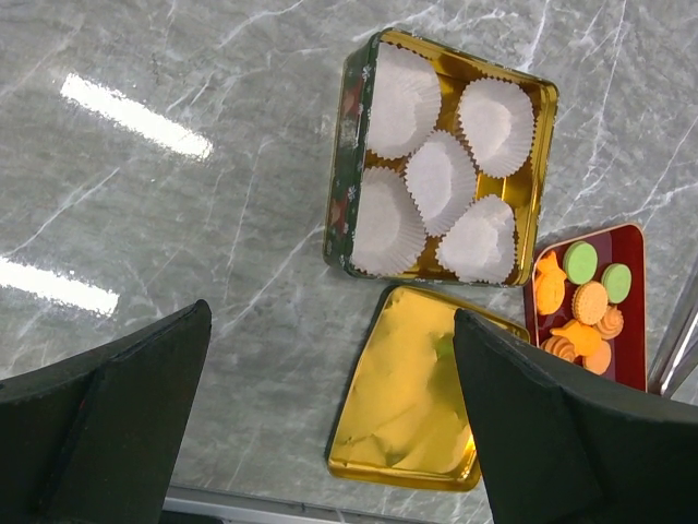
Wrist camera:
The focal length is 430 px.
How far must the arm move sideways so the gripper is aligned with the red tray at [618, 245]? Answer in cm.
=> Estimate: 30.5 cm right.
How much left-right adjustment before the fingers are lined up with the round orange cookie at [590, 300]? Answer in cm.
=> About 26.3 cm right, I think.
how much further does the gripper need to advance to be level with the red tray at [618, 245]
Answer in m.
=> Close to 0.239 m.
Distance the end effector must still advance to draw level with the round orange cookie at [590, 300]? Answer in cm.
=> Estimated 18.1 cm.
